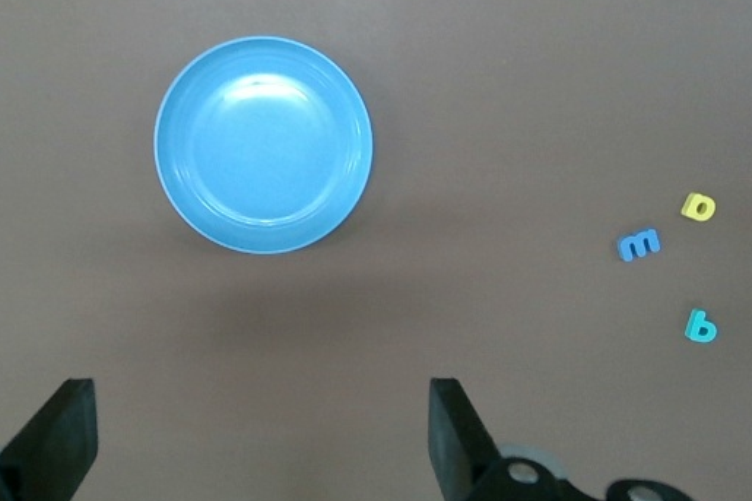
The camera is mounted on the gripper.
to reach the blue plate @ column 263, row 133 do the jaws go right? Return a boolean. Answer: false
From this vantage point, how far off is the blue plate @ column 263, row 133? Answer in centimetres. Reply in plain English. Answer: The blue plate @ column 263, row 133 has a depth from the camera of 53.1 cm.
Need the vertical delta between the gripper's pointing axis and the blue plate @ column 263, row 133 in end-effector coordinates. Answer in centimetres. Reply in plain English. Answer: The gripper's vertical error to the blue plate @ column 263, row 133, expressed in its own frame, is 7.1 cm up.
